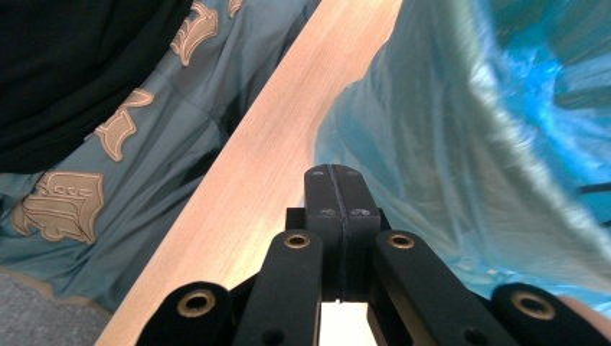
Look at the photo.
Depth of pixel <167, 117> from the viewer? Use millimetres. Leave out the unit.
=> 340
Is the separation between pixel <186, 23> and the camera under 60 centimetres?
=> Yes.
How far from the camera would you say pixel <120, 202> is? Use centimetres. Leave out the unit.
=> 32.1
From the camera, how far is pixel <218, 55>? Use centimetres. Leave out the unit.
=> 37.0
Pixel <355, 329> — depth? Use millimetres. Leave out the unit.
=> 271
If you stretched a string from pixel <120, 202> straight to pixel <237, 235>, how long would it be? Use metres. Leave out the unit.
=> 0.145
